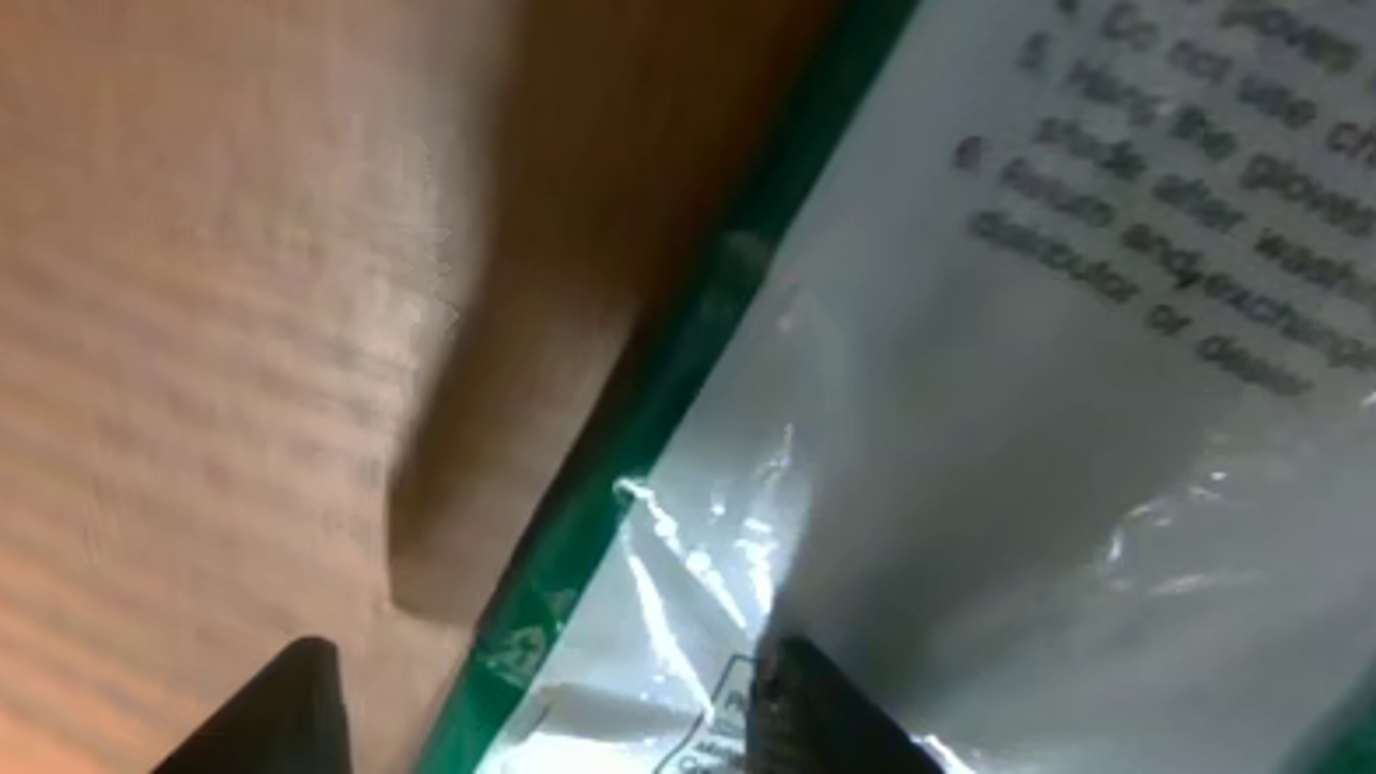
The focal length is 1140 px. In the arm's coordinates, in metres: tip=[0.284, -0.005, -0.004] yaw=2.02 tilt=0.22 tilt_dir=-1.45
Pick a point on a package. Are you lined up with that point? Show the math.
Package: at (1150, 369)
Where the gripper would land: (548, 644)
Error right in the image ≈ 0.042 m
Error up in the image ≈ 0.033 m
Image right, in the arm's axes = (cos(yaw), sin(yaw)) = (cos(2.02), sin(2.02)) = (-0.434, 0.901)
Image up, in the arm's axes = (-sin(yaw), cos(yaw)) = (-0.901, -0.434)
Move = error right × image right + error up × image up = 0.042 × (-0.434, 0.901) + 0.033 × (-0.901, -0.434) = (-0.048, 0.024) m
Target = tip + move = (0.284, -0.005) + (-0.048, 0.024) = (0.236, 0.019) m
Distance to move = √((-0.048)² + 0.024²) = 0.054 m
Lined up (within 0.02 m)? 0.054 ≥ 0.02, so no
